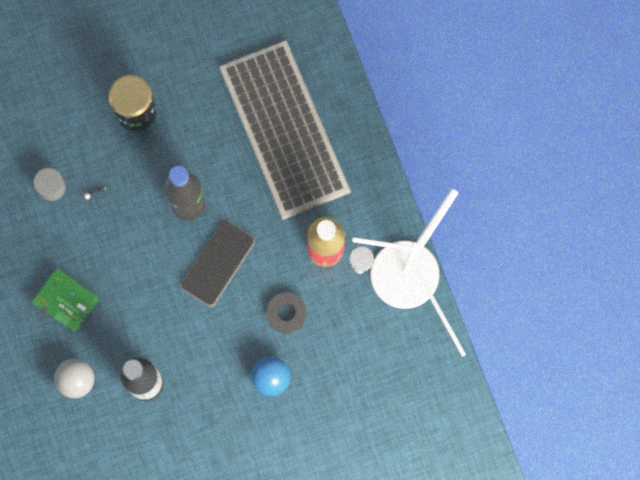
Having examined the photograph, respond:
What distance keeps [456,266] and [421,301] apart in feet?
3.221

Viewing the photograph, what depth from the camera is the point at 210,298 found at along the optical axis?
289.5 centimetres

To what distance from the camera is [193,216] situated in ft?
9.521

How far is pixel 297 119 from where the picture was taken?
116.08 inches

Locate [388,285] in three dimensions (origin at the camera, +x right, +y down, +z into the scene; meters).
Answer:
(0.120, 0.080, 2.897)

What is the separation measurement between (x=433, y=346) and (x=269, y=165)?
0.430 metres

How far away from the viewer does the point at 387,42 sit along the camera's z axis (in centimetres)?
396.4

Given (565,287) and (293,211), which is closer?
(293,211)

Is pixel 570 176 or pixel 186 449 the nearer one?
pixel 186 449

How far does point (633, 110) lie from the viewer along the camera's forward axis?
155.02 inches

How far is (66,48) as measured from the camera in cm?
298.7

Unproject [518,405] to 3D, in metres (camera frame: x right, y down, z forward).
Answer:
(0.455, 0.380, 3.803)

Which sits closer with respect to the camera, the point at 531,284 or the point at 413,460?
the point at 413,460

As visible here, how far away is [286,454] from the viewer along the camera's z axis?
9.363 feet

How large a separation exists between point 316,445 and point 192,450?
0.701 ft

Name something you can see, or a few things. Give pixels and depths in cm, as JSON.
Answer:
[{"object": "keyboard", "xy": [284, 129], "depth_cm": 294.8}]

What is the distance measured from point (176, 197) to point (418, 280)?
0.453 meters

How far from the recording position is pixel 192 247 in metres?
2.921
